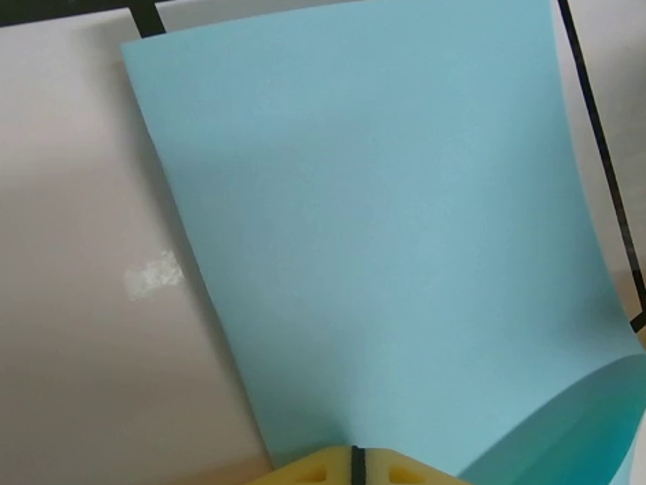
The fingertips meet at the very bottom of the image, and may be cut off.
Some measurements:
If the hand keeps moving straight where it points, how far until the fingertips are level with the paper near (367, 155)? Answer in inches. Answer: 1.3 in
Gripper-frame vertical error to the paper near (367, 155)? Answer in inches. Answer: 1.9 in up
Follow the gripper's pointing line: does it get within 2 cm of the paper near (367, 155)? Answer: no
